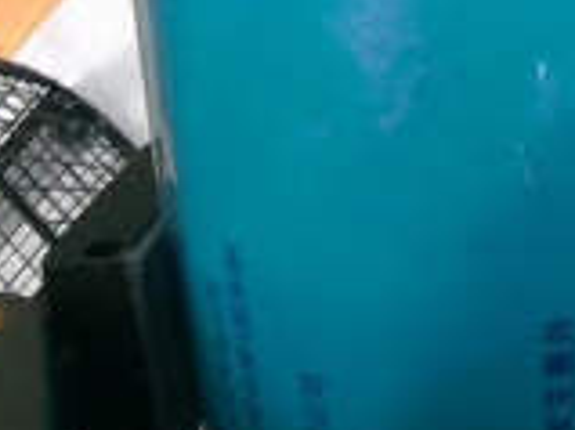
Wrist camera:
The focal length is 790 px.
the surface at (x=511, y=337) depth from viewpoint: 6 cm.
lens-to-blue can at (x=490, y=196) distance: 6 cm.
